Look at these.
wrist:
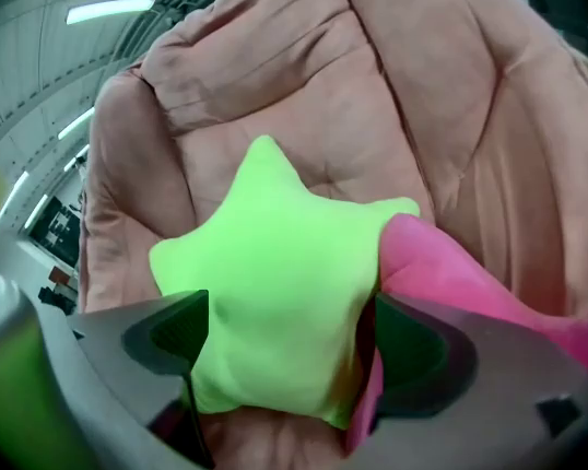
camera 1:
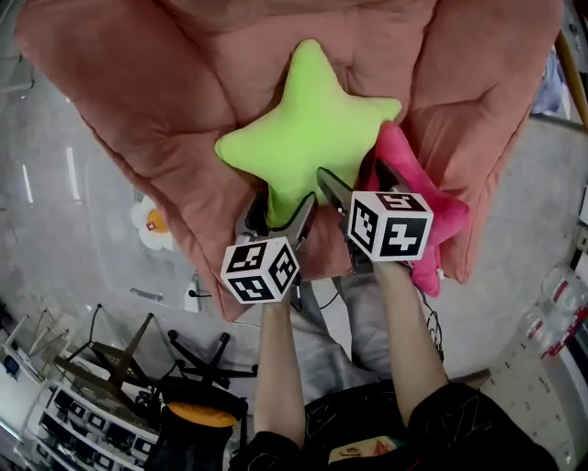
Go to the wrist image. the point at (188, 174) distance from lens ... 9 inches.
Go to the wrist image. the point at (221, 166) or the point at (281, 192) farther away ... The point at (221, 166).
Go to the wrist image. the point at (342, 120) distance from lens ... 7 inches.
